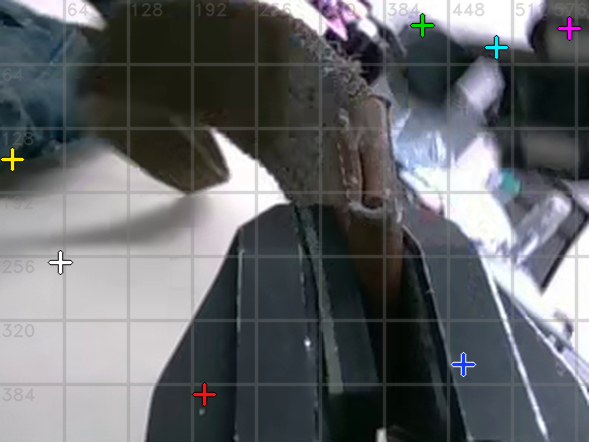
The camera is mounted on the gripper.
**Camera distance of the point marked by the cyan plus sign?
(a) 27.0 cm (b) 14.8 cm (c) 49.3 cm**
a

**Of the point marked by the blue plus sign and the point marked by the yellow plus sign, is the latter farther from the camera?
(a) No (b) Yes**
b

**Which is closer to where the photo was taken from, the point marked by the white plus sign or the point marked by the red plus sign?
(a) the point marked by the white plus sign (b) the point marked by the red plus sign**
b

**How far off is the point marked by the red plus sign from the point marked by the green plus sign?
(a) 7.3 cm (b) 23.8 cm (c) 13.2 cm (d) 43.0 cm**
b

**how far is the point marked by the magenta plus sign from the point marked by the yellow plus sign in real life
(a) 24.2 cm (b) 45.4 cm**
a

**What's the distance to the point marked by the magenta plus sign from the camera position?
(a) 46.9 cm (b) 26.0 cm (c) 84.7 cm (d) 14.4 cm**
b

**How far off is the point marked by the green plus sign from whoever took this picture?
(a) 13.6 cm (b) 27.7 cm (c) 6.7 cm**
b

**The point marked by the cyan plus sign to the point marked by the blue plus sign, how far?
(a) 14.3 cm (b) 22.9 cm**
b

